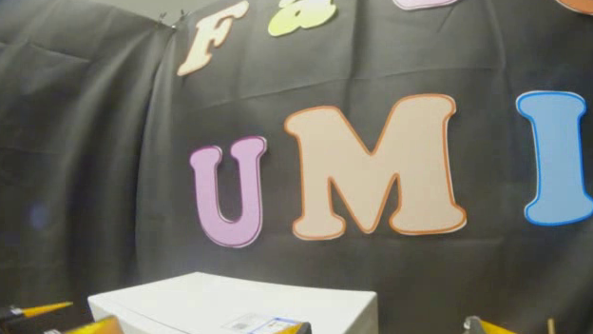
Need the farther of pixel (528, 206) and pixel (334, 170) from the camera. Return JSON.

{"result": "pixel (334, 170)"}

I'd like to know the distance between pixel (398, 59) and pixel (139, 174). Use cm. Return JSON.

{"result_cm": 94.7}

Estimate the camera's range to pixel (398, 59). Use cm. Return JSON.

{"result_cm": 59.8}

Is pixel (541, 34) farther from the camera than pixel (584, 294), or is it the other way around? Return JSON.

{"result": "pixel (541, 34)"}

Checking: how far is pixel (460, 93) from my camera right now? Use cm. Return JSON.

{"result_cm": 51.9}

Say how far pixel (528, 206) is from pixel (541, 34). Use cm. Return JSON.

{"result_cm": 43.8}

